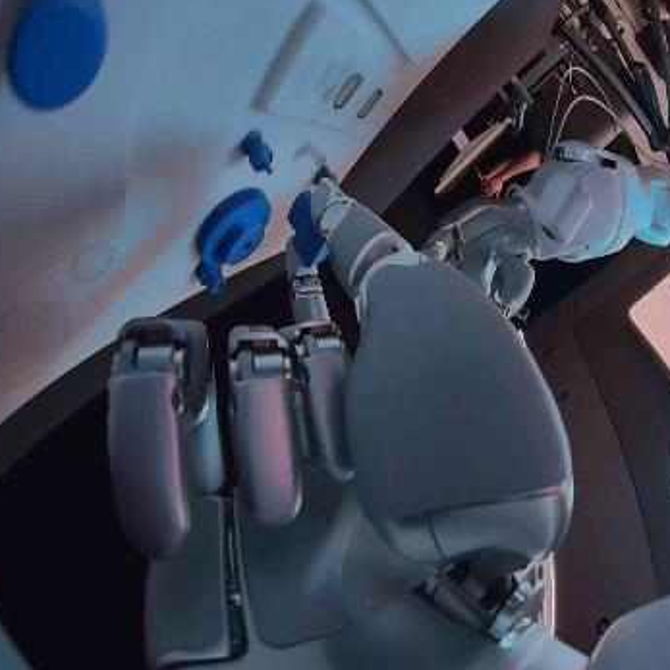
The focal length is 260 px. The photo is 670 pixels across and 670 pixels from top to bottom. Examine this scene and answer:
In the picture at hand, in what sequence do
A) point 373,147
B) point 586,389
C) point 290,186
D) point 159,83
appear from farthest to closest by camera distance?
point 586,389, point 373,147, point 290,186, point 159,83

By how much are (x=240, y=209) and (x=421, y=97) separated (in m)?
0.23

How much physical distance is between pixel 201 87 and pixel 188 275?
13.7cm

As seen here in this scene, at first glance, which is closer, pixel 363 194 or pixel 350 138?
pixel 350 138

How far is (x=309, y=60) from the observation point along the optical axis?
98mm

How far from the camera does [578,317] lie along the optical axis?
1719mm

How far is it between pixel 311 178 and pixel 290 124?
85 mm

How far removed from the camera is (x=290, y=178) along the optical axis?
0.20m

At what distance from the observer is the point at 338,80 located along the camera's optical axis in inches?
4.84

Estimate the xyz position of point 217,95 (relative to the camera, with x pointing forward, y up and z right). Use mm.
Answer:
(88, 82, -55)

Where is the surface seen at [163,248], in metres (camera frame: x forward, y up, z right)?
(0.143, 0.041, -0.111)

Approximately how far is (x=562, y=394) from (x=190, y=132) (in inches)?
89.61

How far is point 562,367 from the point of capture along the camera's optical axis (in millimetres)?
1601

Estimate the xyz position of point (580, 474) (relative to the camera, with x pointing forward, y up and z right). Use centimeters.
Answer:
(102.2, -71.4, 140.0)

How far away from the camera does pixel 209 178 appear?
129 mm

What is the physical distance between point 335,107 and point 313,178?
0.279 feet

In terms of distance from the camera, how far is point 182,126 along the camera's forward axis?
0.290 feet

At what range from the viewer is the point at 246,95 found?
0.10 metres

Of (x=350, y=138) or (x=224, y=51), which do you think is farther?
(x=350, y=138)

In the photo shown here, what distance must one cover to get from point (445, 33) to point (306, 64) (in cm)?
13.7

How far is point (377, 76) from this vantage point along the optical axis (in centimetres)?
14.2

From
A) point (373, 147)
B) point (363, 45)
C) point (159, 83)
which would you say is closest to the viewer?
point (159, 83)

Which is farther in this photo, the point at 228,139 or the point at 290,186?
the point at 290,186
